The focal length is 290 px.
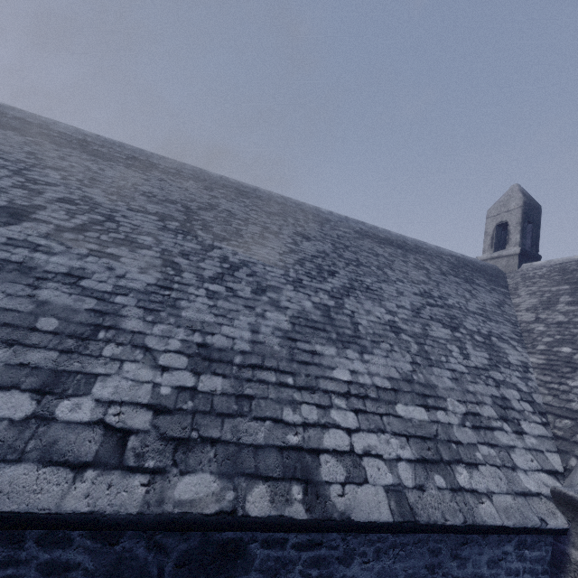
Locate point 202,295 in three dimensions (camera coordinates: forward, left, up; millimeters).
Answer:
(4648, 1387, -109)

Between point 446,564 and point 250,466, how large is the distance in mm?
2653

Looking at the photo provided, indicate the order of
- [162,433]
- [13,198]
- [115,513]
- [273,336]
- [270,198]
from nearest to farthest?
1. [115,513]
2. [162,433]
3. [273,336]
4. [13,198]
5. [270,198]

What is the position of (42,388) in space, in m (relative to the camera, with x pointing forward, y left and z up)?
(2.83, 2.41, -0.98)

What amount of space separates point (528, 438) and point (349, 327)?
335 cm

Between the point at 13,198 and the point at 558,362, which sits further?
the point at 558,362

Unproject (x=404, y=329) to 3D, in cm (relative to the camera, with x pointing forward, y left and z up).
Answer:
(597, -238, -83)

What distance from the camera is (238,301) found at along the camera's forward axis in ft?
15.9

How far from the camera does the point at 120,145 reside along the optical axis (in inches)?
340

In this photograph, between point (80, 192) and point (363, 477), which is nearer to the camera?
point (363, 477)

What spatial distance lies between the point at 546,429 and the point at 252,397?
5312 mm

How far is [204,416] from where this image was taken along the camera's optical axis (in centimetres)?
317

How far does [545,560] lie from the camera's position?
378cm

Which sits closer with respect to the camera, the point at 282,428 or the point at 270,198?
the point at 282,428

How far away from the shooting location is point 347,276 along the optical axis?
6895mm

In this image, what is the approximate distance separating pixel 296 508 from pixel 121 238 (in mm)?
4863

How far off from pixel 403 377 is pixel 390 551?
229 centimetres

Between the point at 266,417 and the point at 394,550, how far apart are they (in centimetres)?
198

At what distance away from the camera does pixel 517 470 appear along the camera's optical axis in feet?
13.5

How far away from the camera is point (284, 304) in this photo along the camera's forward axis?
205 inches

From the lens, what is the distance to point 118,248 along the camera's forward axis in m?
4.85

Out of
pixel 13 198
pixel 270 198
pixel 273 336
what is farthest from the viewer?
pixel 270 198

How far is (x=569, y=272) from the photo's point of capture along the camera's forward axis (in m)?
9.45
